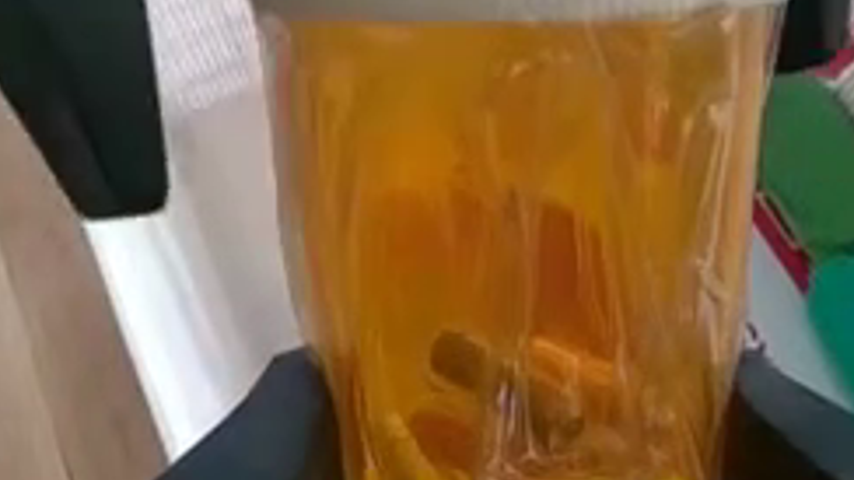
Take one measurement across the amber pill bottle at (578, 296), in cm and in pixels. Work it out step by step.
Physical size ≈ 4.0 cm
Edges: (295, 296), (747, 296)
Apparent size = 747 - 295 = 452 px
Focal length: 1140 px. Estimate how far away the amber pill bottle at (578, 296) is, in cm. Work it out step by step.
Depth = focal length × physical size / apparent size = 1140 × 4.0 / 452 = 10.1 cm
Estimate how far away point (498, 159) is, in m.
0.090
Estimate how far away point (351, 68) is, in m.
0.090
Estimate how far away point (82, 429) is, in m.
0.462
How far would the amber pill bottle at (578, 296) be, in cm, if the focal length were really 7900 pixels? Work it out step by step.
Depth = focal length × physical size / apparent size = 7900 × 4.0 / 452 = 69.9 cm
